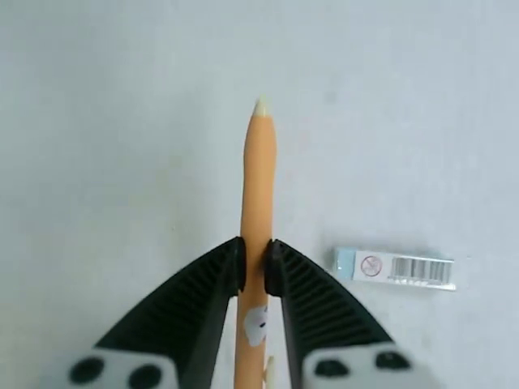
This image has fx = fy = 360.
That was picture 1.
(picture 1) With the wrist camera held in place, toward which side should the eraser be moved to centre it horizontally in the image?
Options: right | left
left
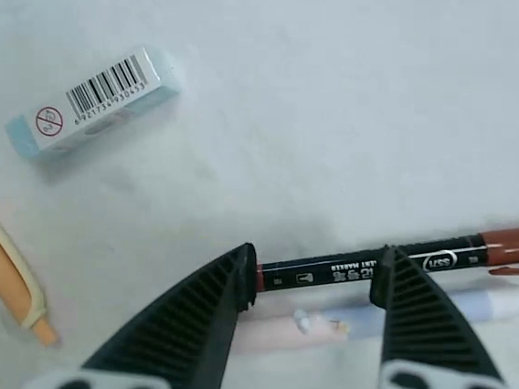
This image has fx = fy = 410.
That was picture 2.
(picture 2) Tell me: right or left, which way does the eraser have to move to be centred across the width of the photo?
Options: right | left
right
